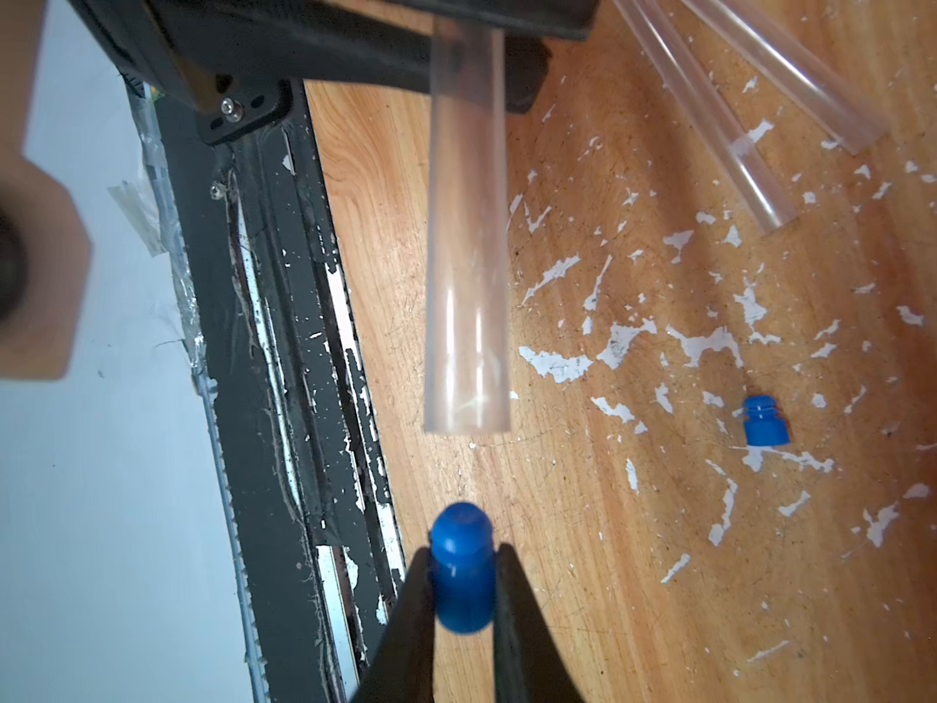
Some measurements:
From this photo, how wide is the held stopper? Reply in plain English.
The held stopper: about 0.5 inches.

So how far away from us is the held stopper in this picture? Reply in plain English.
Around 3.1 inches.

